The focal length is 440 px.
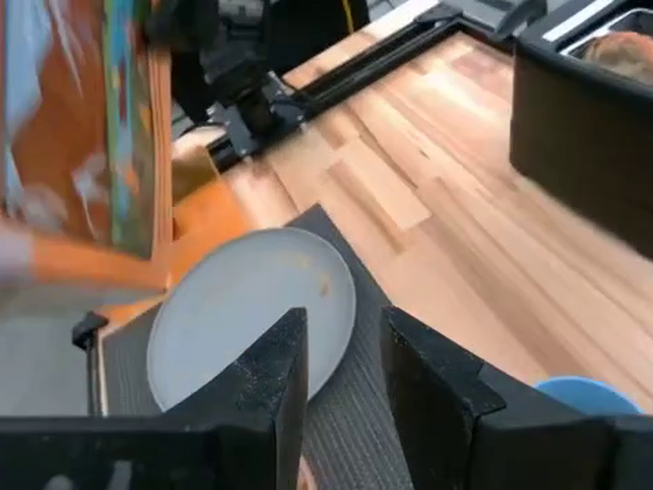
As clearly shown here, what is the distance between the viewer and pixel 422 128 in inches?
25.05

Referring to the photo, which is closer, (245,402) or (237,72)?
(245,402)

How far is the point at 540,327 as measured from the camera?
41.5 centimetres

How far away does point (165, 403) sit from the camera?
19.06 inches

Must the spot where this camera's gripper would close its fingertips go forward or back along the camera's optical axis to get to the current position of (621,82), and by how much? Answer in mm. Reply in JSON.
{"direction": "forward", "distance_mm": 244}

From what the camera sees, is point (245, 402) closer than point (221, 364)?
Yes

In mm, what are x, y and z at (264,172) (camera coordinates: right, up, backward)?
(-99, 116, -700)

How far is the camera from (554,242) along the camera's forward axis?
46.3 cm

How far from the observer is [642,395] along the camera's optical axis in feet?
1.175

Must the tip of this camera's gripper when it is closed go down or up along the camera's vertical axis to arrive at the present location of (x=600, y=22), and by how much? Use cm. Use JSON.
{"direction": "up", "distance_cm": 22.1}

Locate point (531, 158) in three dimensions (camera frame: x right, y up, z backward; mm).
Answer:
(224, 95, -494)

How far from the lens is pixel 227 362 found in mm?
500

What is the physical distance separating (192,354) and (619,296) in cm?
44.9

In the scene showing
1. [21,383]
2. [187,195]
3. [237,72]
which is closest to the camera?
[237,72]

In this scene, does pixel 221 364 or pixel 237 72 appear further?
pixel 237 72

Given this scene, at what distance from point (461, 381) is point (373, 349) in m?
0.398

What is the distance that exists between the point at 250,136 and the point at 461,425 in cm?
71.6

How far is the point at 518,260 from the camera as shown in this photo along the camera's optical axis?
46.4 centimetres

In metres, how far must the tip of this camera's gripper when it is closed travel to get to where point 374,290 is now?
0.393

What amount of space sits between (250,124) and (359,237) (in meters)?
0.300

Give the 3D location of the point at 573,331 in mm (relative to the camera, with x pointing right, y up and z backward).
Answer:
(221, -78, -404)

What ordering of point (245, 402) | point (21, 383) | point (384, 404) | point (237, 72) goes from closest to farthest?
point (245, 402)
point (384, 404)
point (237, 72)
point (21, 383)

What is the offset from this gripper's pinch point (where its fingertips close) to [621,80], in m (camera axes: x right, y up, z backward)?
(0.224, 0.147, -0.245)

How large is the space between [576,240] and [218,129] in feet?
2.017

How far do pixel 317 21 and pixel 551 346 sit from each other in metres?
1.328

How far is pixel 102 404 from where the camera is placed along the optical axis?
1.724 feet

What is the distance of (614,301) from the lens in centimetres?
40.9
